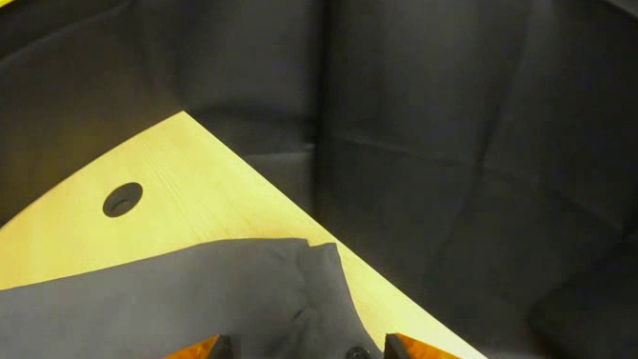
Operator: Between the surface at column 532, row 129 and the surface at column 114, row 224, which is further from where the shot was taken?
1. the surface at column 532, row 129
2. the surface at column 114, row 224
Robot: 1.
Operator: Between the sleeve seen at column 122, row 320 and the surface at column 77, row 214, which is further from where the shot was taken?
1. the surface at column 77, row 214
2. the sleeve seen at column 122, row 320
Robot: 1.
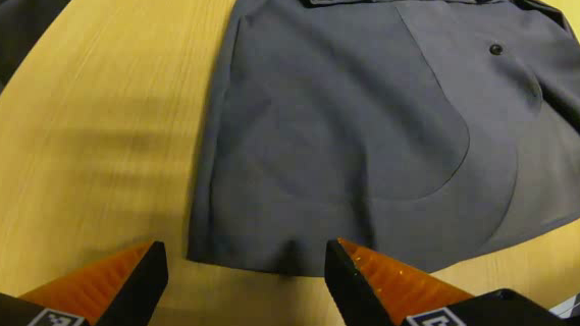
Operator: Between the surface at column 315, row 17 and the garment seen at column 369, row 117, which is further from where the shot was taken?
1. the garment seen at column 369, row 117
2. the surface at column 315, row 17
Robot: 2.
